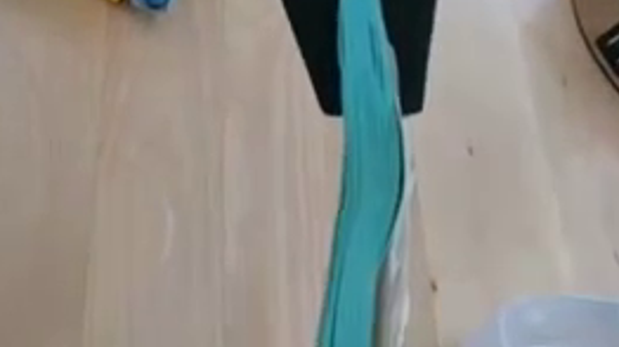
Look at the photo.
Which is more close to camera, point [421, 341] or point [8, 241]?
point [8, 241]
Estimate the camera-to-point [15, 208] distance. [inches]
roughly 8.6 inches
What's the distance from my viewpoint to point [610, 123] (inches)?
roughly 18.0 inches
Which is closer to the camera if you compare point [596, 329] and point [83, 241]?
point [83, 241]
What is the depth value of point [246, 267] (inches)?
roughly 10.1 inches
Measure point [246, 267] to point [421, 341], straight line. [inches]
roughly 3.0 inches
